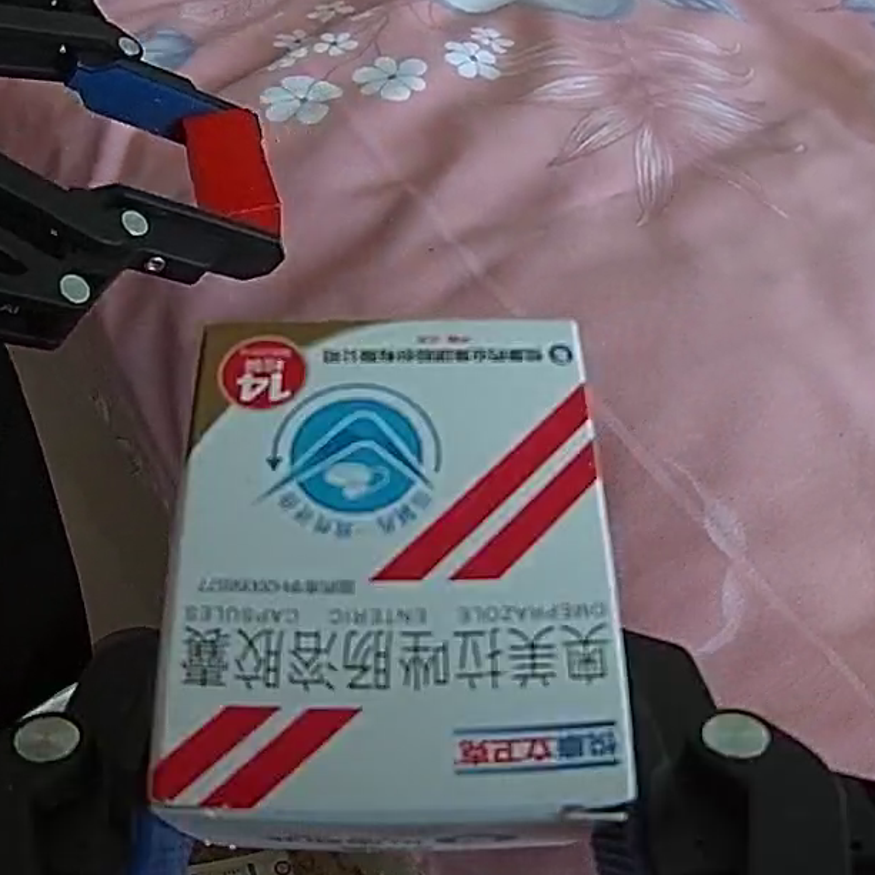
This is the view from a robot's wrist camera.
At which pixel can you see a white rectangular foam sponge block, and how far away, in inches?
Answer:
I don't see any white rectangular foam sponge block in this image.
Give the pixel coordinates of a red block.
Answer:
234,162
